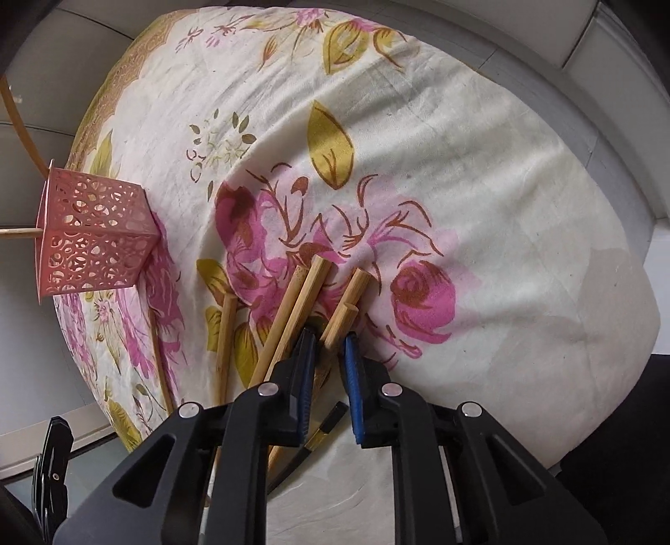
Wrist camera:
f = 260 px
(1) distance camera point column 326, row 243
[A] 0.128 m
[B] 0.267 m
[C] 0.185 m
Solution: [A]
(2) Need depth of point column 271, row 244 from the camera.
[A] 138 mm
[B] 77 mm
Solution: [A]
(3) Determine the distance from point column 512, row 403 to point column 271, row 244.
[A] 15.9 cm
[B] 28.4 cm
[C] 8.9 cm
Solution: [A]
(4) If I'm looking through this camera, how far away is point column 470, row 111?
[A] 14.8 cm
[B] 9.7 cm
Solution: [B]
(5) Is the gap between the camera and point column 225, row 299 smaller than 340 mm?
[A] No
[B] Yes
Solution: [B]
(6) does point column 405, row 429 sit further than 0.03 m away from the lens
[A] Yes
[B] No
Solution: [A]
